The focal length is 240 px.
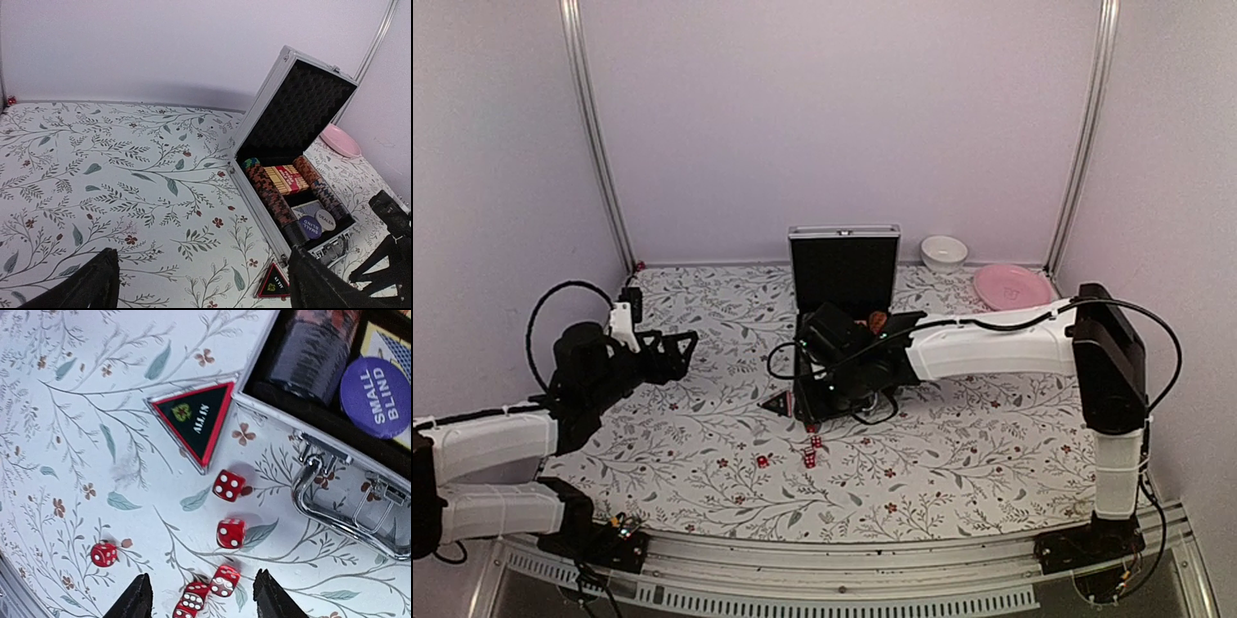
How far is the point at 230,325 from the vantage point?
158mm

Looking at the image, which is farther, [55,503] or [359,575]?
[55,503]

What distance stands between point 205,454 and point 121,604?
10.6cm

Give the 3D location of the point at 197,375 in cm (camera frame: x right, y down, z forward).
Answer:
(-0.5, -6.2, 16.3)

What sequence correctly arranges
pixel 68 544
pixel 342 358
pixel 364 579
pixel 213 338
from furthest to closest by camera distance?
pixel 68 544
pixel 213 338
pixel 364 579
pixel 342 358

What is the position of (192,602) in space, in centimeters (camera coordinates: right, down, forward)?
(-0.8, 9.1, 14.4)

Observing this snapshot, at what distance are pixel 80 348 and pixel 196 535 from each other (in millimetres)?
202

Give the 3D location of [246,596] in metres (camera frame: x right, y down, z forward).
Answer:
(0.029, 0.092, 0.150)

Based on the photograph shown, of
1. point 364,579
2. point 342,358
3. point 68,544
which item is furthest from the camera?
point 68,544

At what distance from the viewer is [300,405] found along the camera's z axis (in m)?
0.112

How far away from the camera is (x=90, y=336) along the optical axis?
195mm

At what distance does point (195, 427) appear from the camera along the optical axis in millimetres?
158

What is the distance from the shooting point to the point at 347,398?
0.109 meters

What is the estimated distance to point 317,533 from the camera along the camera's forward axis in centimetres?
13.9

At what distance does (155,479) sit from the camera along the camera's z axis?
0.557 feet

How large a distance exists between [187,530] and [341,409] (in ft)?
0.403

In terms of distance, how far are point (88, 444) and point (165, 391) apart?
0.081 meters

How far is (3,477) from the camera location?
0.230 m

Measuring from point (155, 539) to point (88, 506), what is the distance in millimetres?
67

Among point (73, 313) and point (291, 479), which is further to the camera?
point (73, 313)

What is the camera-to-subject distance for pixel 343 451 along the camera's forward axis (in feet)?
0.354

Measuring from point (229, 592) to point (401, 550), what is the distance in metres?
0.116

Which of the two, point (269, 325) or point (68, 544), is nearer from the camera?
point (269, 325)
